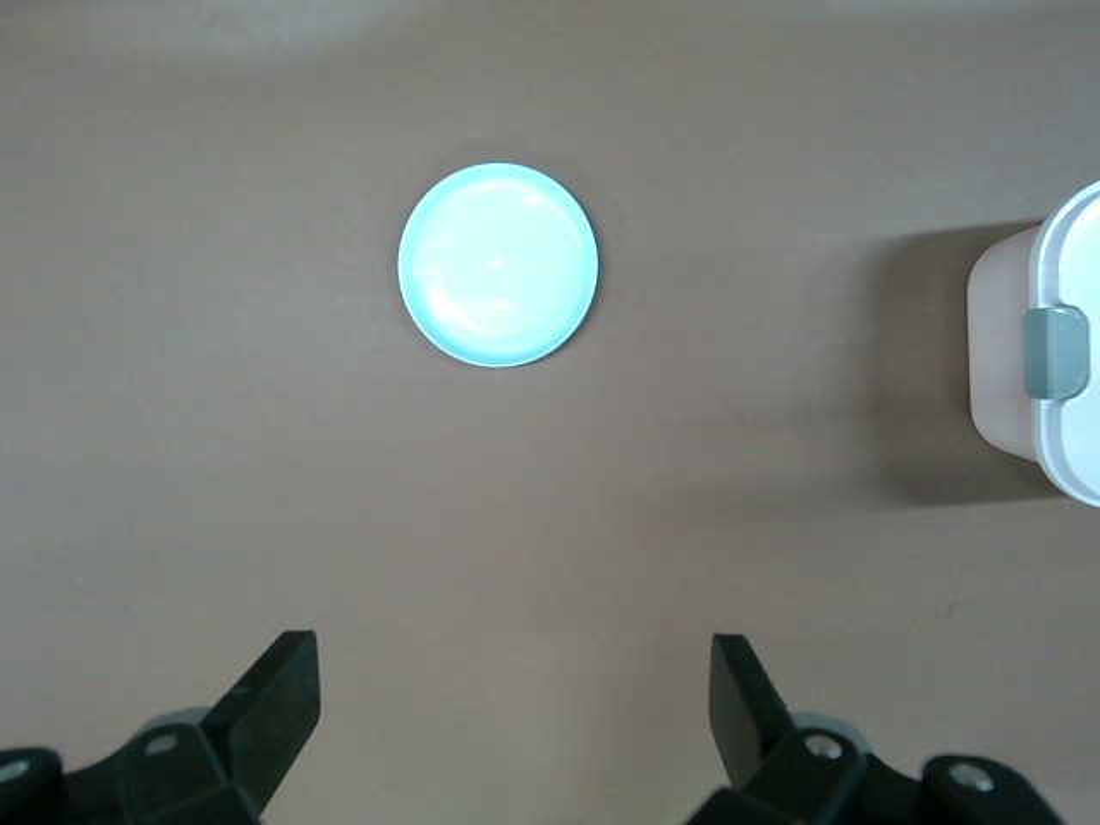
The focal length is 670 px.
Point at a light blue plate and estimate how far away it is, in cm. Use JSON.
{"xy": [499, 262], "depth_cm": 62.5}
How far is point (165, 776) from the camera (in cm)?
9.8
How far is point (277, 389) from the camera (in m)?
0.65
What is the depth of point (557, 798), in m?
0.69
